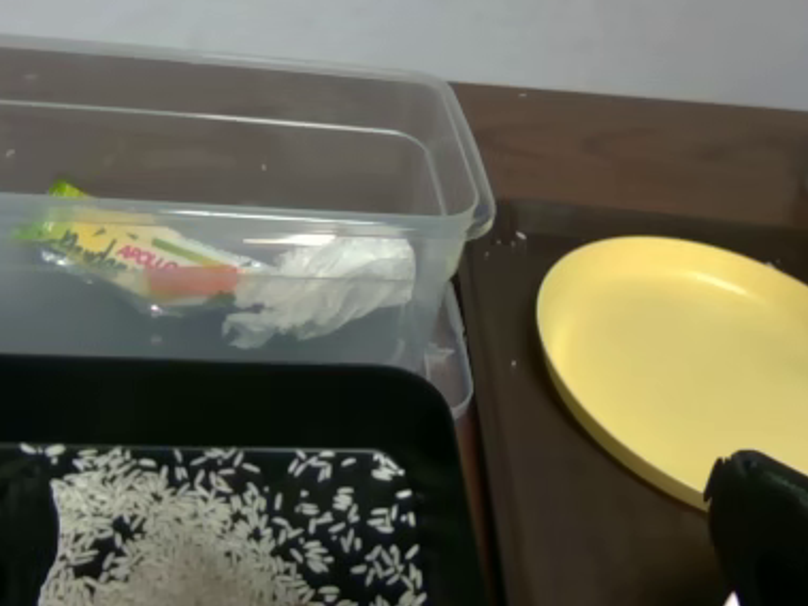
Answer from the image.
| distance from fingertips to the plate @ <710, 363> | 30.9 centimeters. |
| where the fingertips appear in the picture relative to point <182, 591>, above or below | Above. |
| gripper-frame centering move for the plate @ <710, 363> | Right 17.0 centimeters and down 13.5 centimeters. |
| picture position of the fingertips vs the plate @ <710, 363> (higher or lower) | Lower. |
